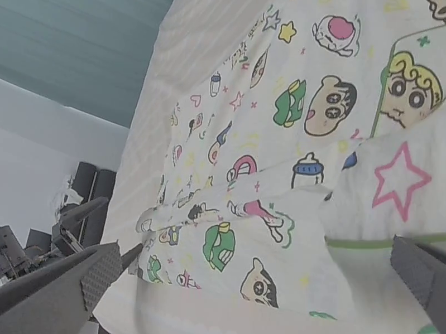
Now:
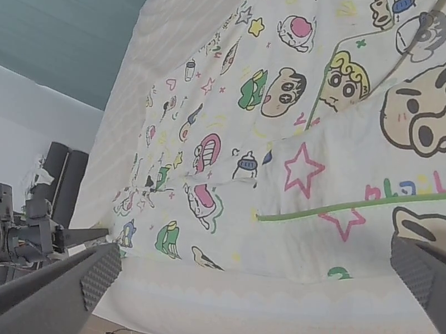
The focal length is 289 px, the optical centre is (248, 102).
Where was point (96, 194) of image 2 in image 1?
[124, 218]
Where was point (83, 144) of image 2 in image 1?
[111, 163]
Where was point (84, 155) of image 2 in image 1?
[111, 174]
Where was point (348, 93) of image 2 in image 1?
[416, 103]
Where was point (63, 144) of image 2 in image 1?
[91, 164]
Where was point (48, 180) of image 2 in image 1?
[78, 200]
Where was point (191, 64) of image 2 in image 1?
[216, 78]
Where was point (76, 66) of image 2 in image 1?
[100, 86]
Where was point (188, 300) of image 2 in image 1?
out of view
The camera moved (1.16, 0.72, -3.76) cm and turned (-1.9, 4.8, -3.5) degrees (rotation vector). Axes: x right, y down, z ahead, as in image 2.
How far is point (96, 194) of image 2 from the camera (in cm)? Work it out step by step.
Match in image 1: (124, 218)
Lens distortion: too large to triangulate
Estimated depth ≈ 66.9 cm
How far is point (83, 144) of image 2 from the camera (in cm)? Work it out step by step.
Match in image 1: (111, 163)
Lens distortion: too large to triangulate
Estimated depth ≈ 224.7 cm
